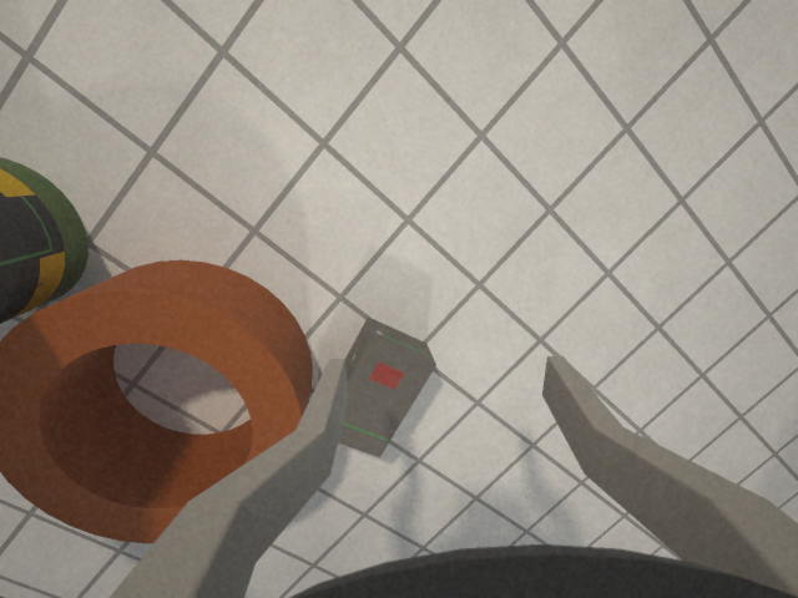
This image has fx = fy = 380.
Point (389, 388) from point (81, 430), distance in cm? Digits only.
13

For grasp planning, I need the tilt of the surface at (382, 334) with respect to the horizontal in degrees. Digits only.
89

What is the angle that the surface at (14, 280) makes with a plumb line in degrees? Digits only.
0

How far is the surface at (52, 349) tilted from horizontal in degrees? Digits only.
0

